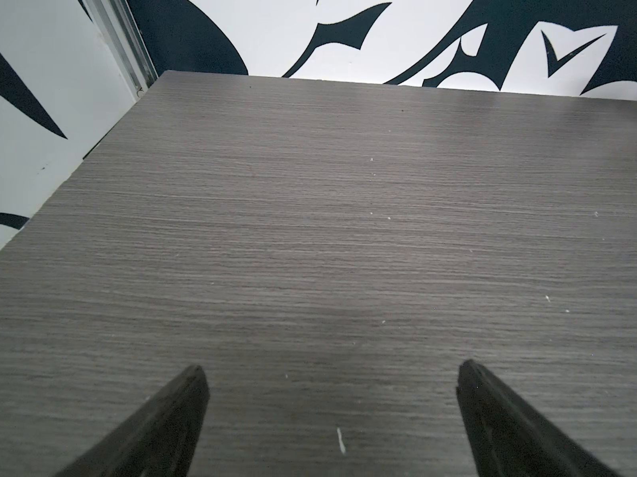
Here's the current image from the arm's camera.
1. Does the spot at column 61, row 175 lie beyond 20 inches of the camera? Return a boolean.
False
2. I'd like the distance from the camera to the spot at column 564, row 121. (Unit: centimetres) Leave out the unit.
33.5
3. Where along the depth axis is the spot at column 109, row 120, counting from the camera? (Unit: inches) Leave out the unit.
14.5
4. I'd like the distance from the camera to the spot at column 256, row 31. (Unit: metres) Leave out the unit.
0.346
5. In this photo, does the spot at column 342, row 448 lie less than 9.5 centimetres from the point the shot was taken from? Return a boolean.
False
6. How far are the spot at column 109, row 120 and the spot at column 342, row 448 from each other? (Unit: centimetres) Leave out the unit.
45.1
